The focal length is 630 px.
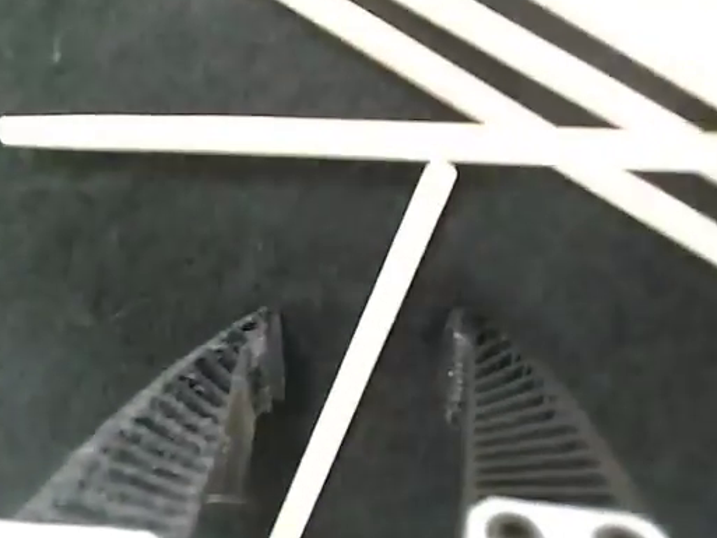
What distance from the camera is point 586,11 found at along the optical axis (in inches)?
4.17

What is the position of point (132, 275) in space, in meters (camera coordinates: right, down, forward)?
(-0.044, 0.001, 0.123)

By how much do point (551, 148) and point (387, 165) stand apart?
0.028 metres

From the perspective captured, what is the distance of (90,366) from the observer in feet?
0.420

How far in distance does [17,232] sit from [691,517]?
0.466ft

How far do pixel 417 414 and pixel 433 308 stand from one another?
0.022 meters

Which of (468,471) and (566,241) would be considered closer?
(468,471)

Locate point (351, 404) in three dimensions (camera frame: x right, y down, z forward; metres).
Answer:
(-0.001, 0.027, 0.126)

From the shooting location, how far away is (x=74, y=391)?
0.130m

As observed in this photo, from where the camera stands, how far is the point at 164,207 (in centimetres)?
11.9

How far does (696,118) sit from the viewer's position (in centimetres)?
10.9

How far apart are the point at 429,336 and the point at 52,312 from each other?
0.075 meters

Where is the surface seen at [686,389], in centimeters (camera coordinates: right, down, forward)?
(6.1, 2.2, 12.1)

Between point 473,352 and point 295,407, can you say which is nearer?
point 473,352

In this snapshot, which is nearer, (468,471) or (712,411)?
(468,471)

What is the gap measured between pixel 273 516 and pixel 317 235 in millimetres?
61

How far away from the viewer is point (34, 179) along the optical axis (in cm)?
11.9

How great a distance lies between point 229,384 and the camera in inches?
4.13

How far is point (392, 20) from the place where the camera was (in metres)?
0.109

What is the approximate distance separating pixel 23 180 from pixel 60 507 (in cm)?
6.5

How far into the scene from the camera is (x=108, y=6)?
0.111 meters
